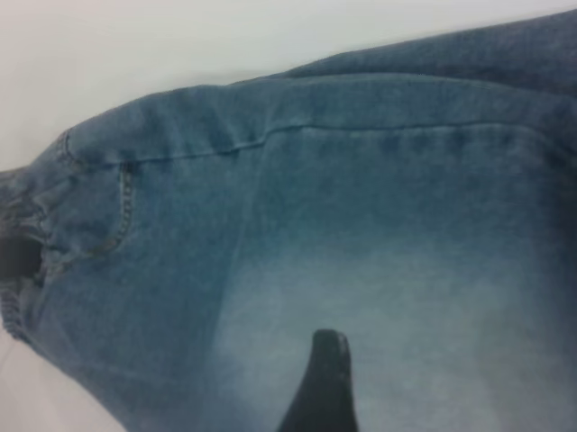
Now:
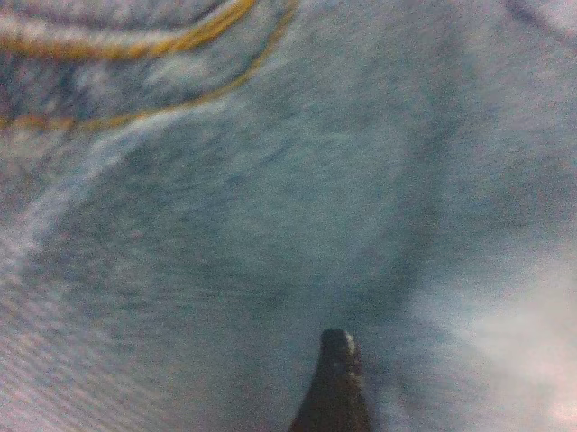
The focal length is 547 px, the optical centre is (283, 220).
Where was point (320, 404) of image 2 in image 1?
on the gripper
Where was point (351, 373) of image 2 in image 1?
on the gripper
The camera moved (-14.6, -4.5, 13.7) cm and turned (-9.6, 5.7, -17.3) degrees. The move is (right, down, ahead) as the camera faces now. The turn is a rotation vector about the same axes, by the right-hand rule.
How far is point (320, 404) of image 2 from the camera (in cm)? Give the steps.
Match in image 1: it moves with the camera, so can't triangulate
Depth ~ 9.2 cm
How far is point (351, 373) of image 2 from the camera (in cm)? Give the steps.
Match in image 1: it moves with the camera, so can't triangulate
Depth ~ 10.3 cm
